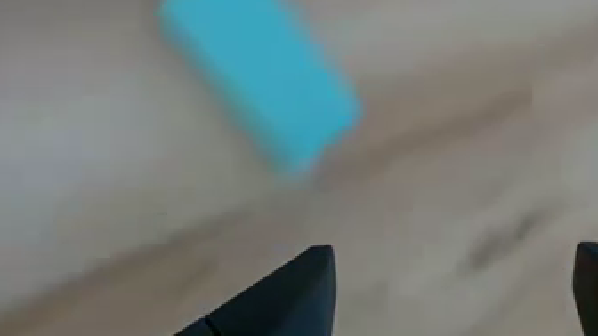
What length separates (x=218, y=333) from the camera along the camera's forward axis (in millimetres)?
73

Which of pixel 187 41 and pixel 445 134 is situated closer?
pixel 187 41

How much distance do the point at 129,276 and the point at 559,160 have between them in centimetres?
15.8

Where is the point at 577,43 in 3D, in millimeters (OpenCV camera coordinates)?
(113, -51, 219)

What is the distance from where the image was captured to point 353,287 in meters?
0.19

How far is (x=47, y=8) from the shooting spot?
169mm

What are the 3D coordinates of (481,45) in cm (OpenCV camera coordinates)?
(6.8, -4.6, 20.6)

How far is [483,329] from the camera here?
201 millimetres

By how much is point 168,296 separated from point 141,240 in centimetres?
1.8

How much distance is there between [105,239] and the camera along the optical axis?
0.17 m

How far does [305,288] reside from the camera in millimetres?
86

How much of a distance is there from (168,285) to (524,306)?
12.7 centimetres

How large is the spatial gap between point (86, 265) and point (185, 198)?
3.2 centimetres

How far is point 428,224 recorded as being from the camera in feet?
0.65

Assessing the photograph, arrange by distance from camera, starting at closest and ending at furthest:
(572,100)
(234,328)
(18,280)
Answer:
(234,328) < (18,280) < (572,100)

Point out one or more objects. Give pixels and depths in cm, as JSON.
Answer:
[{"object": "light blue block", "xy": [262, 57], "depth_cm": 17.0}]

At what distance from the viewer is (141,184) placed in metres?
0.17

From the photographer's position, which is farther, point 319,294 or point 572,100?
point 572,100
